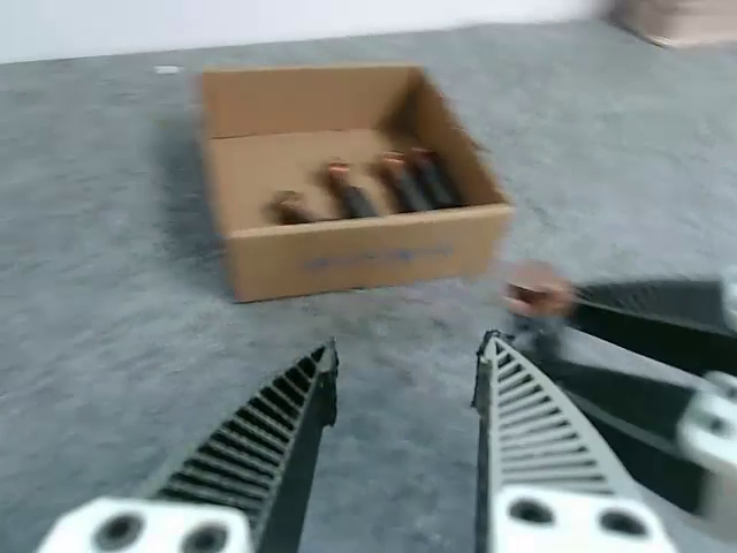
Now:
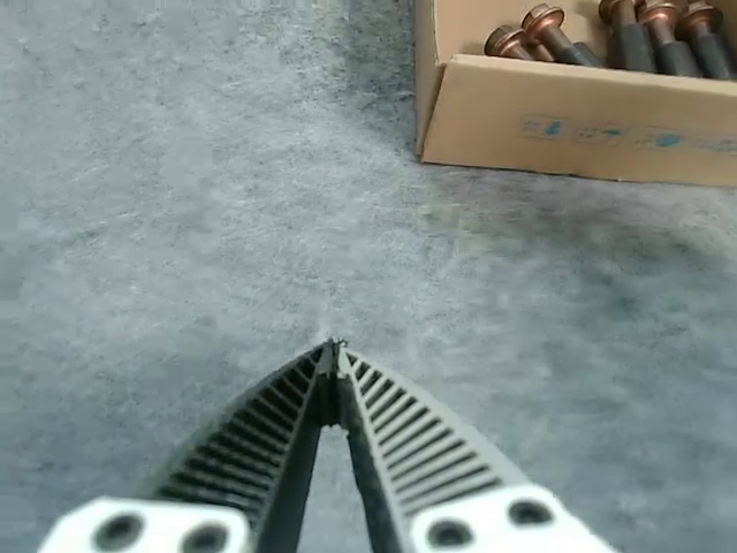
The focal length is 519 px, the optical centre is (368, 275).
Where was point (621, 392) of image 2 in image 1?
[411, 440]
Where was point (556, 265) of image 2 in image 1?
[353, 358]
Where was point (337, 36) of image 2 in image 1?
[161, 217]
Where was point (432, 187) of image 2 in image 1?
[251, 320]
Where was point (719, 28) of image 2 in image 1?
[438, 163]
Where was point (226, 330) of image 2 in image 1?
[93, 477]
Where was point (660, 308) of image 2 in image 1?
[429, 371]
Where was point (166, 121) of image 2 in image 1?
[18, 315]
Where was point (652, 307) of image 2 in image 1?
[424, 371]
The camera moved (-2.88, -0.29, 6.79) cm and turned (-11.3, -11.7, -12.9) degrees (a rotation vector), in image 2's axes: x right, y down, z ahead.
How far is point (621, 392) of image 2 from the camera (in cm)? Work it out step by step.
Same point in image 1: (411, 440)
Lens distortion: small
Corrected for the turn = (411, 440) rotated by (11.3, 11.7, 12.9) degrees = (489, 354)
Shift in x = 489 − 621 = -132 px
Pixels from centre = 489 − 368 = 121 px
Depth = (focal length × move right − pixels from centre × move ahead) ÷ shift = (519 × (-2.88) − 121 × 6.79) ÷ (-132) = (-1494.72 − 821.59) ÷ (-132) = -2316.31 ÷ (-132) = 17.5 cm
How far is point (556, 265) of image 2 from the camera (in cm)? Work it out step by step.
Same point in image 1: (353, 358)
Lens distortion: small
Corrected for the turn = (353, 358) rotated by (11.3, 11.7, 12.9) degrees = (452, 262)
Shift in x = 452 − 556 = -104 px
Pixels from centre = 452 − 368 = 84 px
Depth = (focal length × move right − pixels from centre × move ahead) ÷ shift = (519 × (-2.88) − 84 × 6.79) ÷ (-104) = (-1494.72 − 570.36) ÷ (-104) = -2065.08 ÷ (-104) = 19.9 cm
